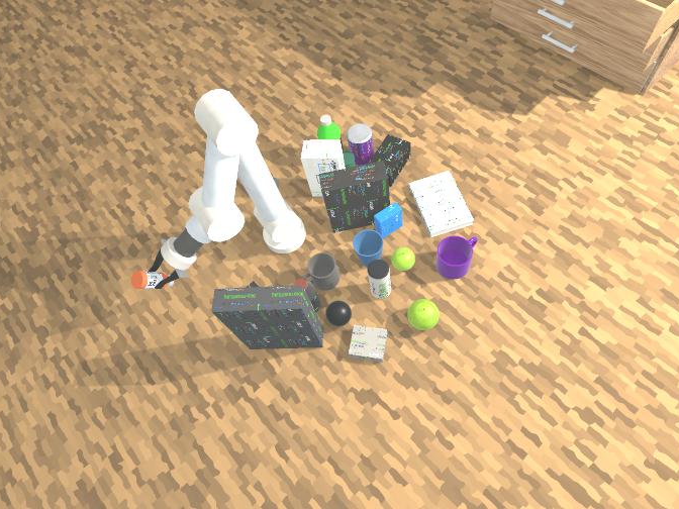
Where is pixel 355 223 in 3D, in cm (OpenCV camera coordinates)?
(4.4, -8.7, 135.7)

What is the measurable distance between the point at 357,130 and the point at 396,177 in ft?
0.585

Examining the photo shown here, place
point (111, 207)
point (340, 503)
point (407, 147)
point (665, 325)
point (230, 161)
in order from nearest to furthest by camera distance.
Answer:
point (230, 161), point (340, 503), point (665, 325), point (407, 147), point (111, 207)

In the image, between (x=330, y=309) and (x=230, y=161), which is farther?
(x=330, y=309)

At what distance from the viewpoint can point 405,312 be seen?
1246 millimetres

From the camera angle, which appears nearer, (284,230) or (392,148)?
(284,230)

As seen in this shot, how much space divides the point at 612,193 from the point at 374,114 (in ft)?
2.410

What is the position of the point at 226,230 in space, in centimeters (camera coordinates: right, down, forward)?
(-25.5, -5.4, 109.2)

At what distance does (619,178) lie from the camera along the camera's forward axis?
4.415ft

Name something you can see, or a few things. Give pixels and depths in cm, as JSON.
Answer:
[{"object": "can", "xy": [361, 142], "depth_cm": 138.5}, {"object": "box", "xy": [270, 316], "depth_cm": 103.2}]

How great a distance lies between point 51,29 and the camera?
6.604ft

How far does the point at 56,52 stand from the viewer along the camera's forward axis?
193.9 cm

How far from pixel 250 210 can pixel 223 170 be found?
0.458 metres

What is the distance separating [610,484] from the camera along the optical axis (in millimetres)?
1017

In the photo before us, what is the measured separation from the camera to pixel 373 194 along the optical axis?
1246mm

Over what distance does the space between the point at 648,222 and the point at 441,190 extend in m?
0.538

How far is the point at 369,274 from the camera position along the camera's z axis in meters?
1.165

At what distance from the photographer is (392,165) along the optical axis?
4.554 feet
